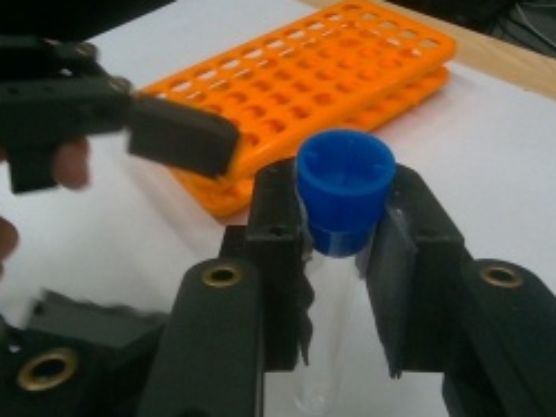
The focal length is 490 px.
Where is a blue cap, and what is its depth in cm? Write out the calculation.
Location: (347, 166)
Opposite edges: (346, 130), (346, 255)
Apparent size = 255 - 130 = 125 px
Actual size ≈ 2.3 cm
Distance from the camera = focal length × actual size / apparent size = 490 × 2.3 / 125 = 9.0 cm
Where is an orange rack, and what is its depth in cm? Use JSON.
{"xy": [347, 68], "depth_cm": 38.0}
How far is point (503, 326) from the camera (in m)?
0.06
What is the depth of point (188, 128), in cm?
17.1
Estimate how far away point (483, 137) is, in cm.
37.2
